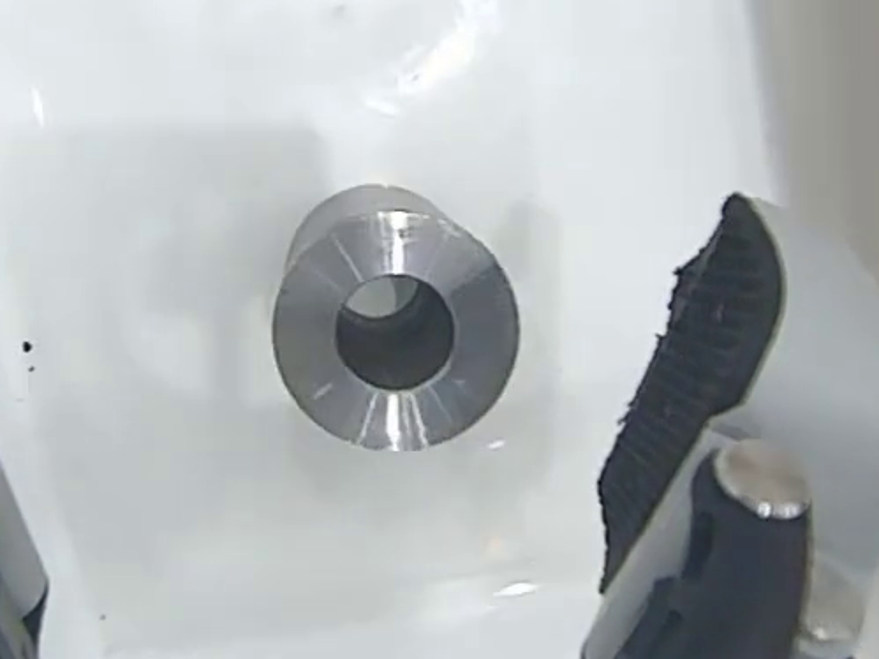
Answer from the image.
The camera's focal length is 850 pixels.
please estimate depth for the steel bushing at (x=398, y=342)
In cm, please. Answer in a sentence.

The estimated depth of the steel bushing at (x=398, y=342) from the camera is 13.3 cm.

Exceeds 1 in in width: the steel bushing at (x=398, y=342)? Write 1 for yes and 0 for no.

1

